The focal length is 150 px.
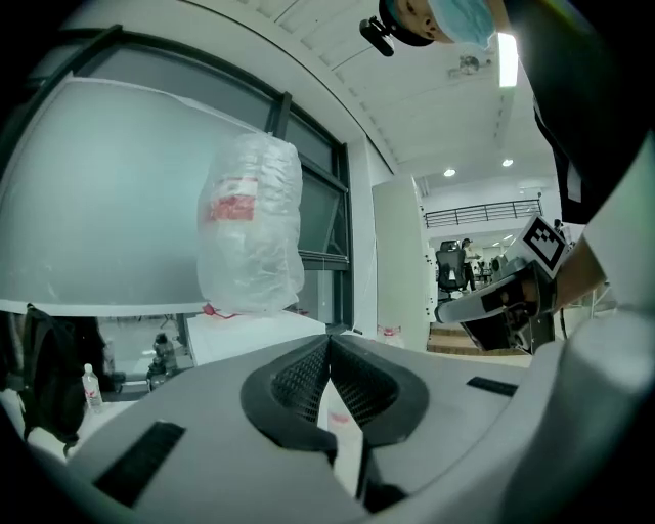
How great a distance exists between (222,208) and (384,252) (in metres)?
1.387

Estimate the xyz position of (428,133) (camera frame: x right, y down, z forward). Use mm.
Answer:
(1613, -2066, 1790)

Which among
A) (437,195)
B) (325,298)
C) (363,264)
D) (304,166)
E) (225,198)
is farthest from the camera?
(437,195)

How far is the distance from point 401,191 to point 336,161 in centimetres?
103.1

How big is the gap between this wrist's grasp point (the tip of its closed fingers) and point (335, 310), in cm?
168.9

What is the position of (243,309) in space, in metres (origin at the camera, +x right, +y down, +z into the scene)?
(-0.191, 0.109, 0.313)

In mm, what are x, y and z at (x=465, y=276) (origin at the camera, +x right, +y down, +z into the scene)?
(2600, 293, 2354)

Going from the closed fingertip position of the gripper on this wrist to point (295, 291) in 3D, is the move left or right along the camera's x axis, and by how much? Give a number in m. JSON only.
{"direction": "left", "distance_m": 0.087}

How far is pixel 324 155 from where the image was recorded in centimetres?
173.6

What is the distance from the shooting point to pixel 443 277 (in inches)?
100.01

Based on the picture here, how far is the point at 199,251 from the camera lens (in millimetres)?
295

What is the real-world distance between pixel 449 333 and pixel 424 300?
1.250 meters

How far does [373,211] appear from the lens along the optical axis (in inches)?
60.62

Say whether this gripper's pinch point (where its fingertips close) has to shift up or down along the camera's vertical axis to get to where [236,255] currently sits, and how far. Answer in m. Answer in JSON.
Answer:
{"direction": "up", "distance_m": 0.065}

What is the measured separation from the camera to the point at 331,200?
1688 millimetres

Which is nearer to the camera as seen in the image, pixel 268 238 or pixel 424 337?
pixel 268 238

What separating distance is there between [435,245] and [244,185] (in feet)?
29.286

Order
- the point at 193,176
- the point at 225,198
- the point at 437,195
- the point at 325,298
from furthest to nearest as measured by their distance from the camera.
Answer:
the point at 437,195, the point at 325,298, the point at 193,176, the point at 225,198

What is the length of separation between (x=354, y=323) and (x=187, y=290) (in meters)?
1.465

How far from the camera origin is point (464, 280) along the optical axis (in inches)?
91.79

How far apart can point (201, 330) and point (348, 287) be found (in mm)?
1453

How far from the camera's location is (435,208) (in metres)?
6.776

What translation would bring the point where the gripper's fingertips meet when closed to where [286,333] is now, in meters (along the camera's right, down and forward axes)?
(-0.101, 0.106, 0.208)

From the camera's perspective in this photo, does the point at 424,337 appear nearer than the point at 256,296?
No

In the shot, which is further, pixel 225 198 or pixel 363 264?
pixel 363 264

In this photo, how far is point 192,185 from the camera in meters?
0.632

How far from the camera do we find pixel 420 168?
96.27 inches
